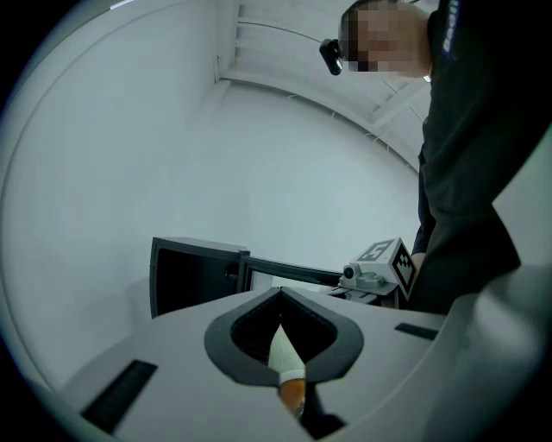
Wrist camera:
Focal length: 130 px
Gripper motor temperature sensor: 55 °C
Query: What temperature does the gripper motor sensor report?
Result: 55 °C
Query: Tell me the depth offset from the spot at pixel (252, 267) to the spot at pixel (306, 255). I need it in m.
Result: Approx. 0.620 m
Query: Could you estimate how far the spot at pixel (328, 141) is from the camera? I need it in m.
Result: Approx. 1.185 m
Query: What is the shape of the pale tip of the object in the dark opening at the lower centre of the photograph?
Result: The pale tip is roughly triangular and tapers to a point.
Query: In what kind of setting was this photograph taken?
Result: Indoors, in a white-walled room
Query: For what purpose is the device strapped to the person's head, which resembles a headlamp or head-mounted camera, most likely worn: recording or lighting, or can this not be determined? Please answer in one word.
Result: Undetermined
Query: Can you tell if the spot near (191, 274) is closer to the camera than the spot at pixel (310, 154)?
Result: Yes
